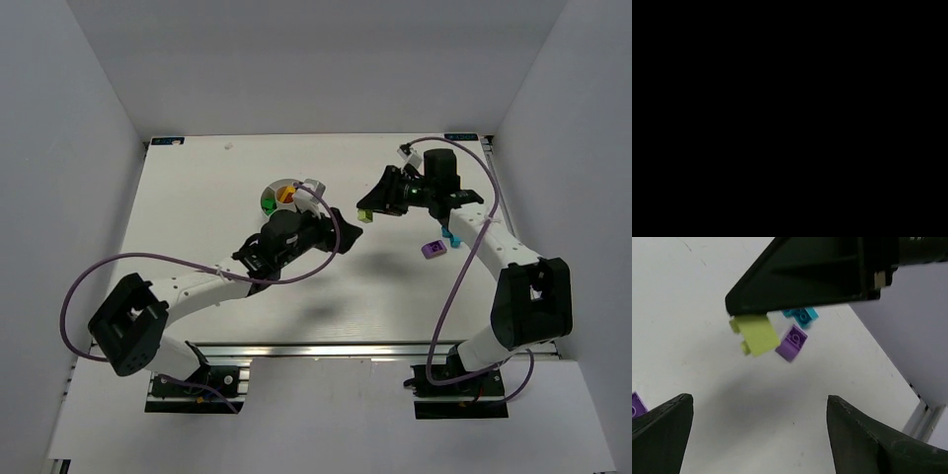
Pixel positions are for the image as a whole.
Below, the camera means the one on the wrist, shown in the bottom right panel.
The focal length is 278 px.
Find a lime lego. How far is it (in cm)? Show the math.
Position in the image: (756, 334)
Endpoints: (746, 315), (765, 352)
Apparent size = sqrt((765 - 746)^2 + (352 - 315)^2) = 42 px
True size: about 2.6 cm
Depth = focal length * true size / apparent size = 278 * 2.6 / 42 = 17.2 cm
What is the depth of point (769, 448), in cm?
36.5
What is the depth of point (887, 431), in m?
0.093
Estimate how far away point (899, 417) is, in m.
0.531
